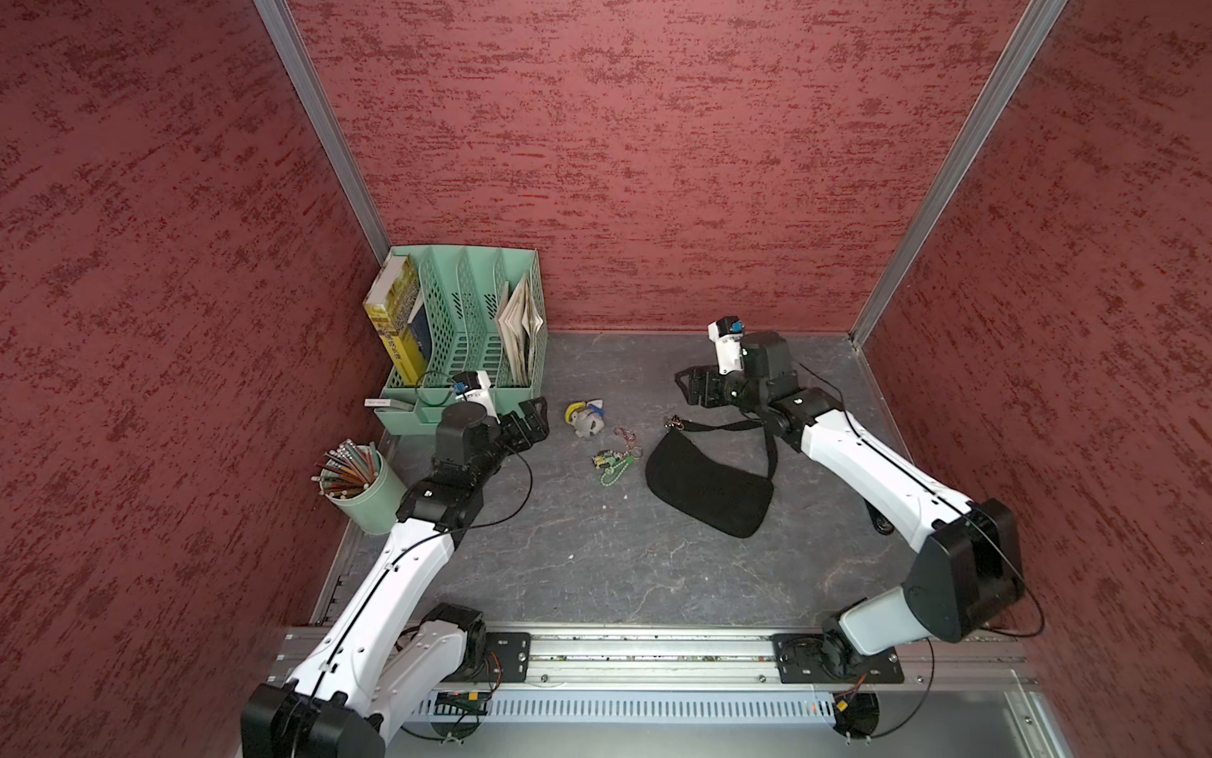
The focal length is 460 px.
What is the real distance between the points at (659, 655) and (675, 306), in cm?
78.9
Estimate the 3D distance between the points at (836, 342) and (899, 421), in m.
0.25
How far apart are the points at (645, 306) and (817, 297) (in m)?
0.44
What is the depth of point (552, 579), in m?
0.84
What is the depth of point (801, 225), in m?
1.02
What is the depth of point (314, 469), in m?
0.80
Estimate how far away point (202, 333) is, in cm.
61.5
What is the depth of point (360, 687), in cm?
40.7
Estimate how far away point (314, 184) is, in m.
0.83
